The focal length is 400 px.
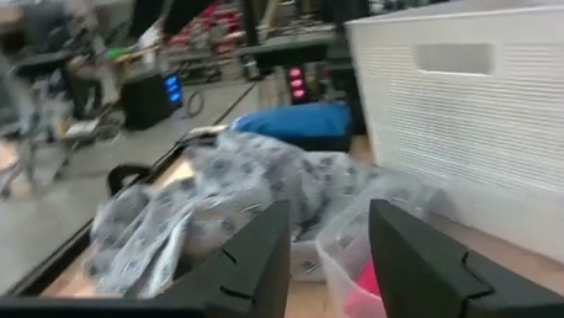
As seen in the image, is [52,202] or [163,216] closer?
[163,216]

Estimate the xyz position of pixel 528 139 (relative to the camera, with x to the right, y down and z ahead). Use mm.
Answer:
(204, -16, 320)

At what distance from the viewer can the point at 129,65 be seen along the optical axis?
5.19 meters

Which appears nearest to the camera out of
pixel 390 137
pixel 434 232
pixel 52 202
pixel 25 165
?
pixel 434 232

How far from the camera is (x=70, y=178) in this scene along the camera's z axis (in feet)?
11.99

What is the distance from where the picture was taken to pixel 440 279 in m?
0.07

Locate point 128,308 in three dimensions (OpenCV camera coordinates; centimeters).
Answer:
(-1.4, 1.3, 3.6)

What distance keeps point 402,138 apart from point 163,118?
4.87 m

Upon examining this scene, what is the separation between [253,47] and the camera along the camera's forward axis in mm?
1220

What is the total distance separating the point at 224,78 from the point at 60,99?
7.888ft

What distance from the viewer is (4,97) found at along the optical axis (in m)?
3.37

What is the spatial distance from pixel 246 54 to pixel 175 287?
122.2 cm

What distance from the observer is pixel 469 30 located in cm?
32.4

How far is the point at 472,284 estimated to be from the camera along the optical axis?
0.06 metres

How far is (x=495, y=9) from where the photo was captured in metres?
0.60

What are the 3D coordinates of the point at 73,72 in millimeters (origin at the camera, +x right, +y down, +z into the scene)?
(-1981, -828, 3807)

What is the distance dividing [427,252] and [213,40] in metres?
5.85

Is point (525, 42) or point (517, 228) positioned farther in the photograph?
point (517, 228)

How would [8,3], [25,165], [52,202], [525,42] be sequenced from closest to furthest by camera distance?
[525,42] → [52,202] → [25,165] → [8,3]

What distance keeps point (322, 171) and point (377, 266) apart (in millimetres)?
341

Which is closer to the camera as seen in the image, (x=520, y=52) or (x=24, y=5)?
(x=520, y=52)

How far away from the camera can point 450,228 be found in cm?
41.9

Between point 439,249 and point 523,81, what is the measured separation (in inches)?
11.48
